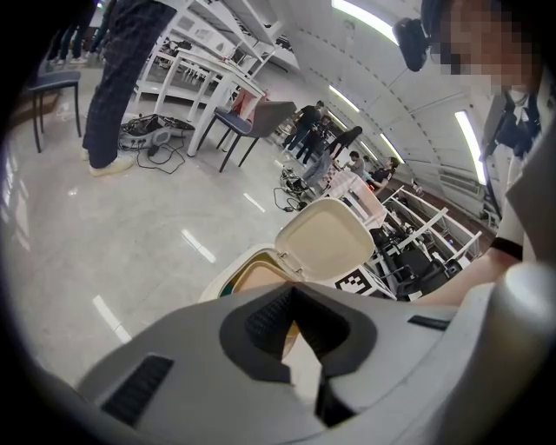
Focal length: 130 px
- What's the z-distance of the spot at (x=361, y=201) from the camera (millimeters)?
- 1390 mm
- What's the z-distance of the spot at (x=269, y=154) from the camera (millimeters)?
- 2309 mm
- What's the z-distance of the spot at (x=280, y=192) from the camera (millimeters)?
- 1555 mm
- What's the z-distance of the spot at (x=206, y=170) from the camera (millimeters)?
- 938 mm
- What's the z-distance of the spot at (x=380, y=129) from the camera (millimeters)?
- 3129 mm
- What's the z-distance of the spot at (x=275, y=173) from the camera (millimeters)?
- 1881 mm
